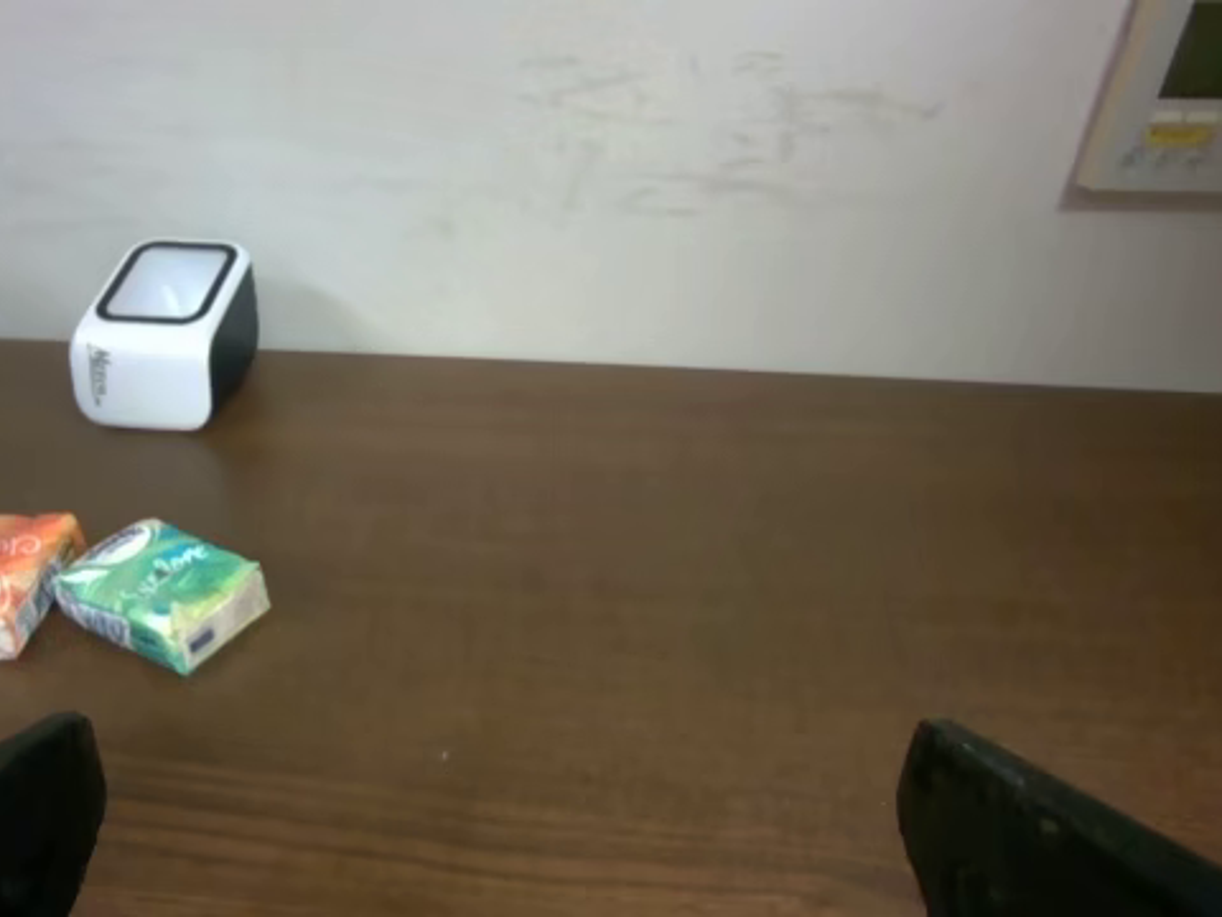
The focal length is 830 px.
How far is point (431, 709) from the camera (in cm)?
32.6
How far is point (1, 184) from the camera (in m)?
0.605
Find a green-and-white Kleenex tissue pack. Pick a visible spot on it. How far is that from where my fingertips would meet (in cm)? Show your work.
Where the fingertips would meet: at (494, 759), depth ≈ 9.5 cm
Green-and-white Kleenex tissue pack: at (161, 594), depth ≈ 34.2 cm
Forward = object depth - fingertip depth = 34.2 - 9.5 = 24.7 cm
Right of the fingertips ≈ -13.9 cm
Down from the fingertips ≈ 2.3 cm
Straight-line distance = √(forward² + right² + down²) = √(24.7² + (-13.9)² + 2.3²) = 28.4 cm
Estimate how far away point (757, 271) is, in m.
0.596
